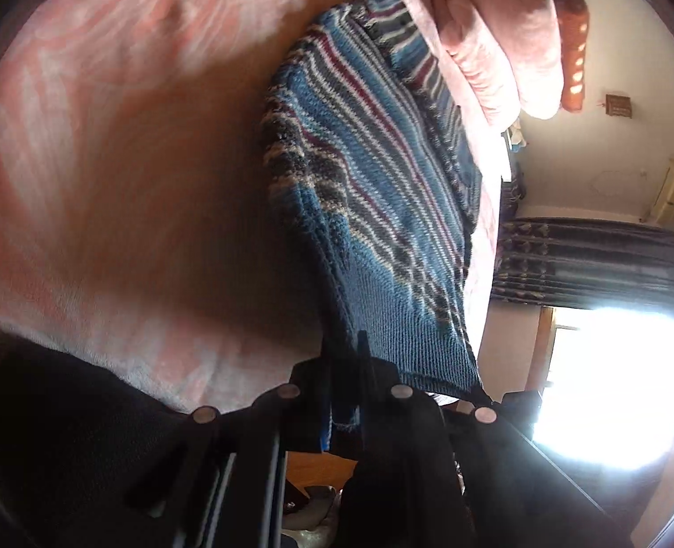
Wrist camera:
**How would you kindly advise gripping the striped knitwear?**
Gently, without snagging or stretching it

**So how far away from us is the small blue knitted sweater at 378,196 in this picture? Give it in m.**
0.267 metres.

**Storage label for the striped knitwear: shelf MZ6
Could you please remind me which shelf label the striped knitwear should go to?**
Shelf MZ6

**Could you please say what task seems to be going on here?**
Folding or arranging a knitted garment

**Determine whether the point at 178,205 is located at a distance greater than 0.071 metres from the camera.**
Yes.

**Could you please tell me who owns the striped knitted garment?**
The photo can't show that.

